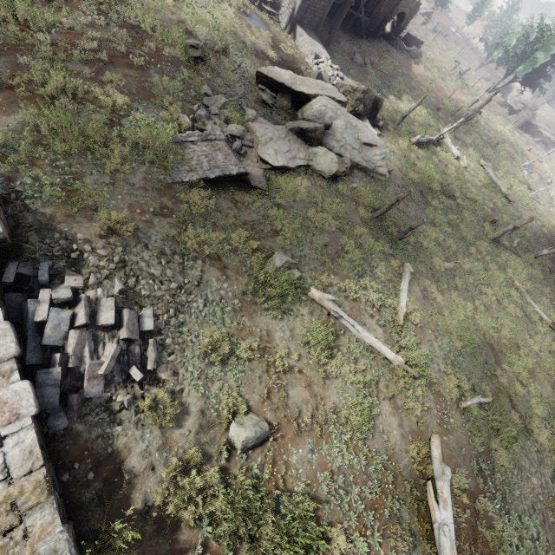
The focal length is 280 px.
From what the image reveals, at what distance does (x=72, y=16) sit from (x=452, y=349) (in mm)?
20818

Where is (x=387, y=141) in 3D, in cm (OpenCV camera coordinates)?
(879, -1087, 2223)

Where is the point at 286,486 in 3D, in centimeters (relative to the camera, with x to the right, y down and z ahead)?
(22, 515, 683)

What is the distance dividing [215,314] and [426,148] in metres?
26.2

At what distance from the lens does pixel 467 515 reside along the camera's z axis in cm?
795

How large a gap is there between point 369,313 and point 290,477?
6.04 meters

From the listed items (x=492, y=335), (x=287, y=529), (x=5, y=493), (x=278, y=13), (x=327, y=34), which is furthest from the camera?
(x=327, y=34)

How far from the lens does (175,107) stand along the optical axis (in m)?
11.2

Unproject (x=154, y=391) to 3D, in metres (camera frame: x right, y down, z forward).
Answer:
(-2.85, 2.65, 6.45)

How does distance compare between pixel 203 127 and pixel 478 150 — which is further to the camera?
pixel 478 150

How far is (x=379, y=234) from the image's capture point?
1446 centimetres

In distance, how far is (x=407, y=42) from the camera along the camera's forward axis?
140ft

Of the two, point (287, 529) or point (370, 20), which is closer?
point (287, 529)

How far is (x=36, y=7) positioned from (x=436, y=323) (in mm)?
20736

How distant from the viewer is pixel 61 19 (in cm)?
1025

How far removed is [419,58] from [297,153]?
137 ft

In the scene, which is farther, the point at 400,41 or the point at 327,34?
the point at 400,41

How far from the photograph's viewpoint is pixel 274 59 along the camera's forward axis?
64.1 ft

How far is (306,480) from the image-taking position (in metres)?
7.05

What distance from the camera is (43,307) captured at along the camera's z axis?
216 inches

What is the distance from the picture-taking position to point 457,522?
7.94 m

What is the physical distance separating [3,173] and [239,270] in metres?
6.46

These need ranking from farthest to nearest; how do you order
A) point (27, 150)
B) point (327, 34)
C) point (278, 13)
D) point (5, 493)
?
point (327, 34), point (278, 13), point (27, 150), point (5, 493)
